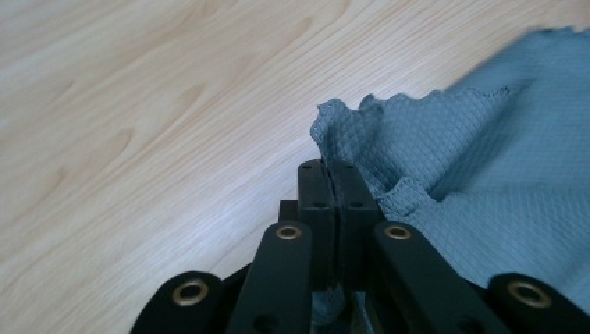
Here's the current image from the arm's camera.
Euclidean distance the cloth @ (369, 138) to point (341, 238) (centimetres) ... 6.5
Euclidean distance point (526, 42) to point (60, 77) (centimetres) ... 29.1
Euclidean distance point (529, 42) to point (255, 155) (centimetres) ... 16.5
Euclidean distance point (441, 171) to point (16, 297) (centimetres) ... 20.9
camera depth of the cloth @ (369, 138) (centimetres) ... 13.3
